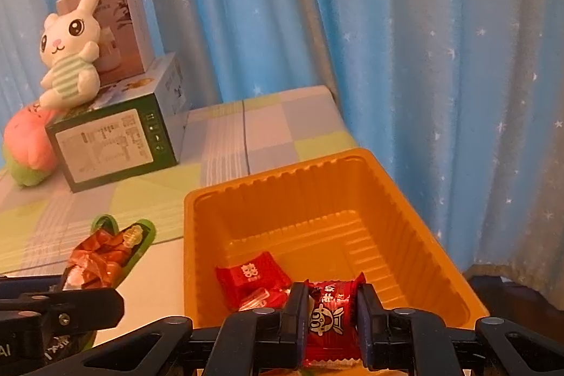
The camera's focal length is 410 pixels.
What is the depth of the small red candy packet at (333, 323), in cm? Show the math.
True size ≈ 2.7 cm
Edge pixels: (333, 362), (335, 280)
Size in pixels = √((335 − 333)² + (362 − 280)²) = 82 px
Distance from the camera = focal length × true size / size in pixels = 410 × 2.7 / 82 = 13.5 cm
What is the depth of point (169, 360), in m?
0.073
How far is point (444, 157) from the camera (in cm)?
92.6
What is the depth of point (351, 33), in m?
0.810
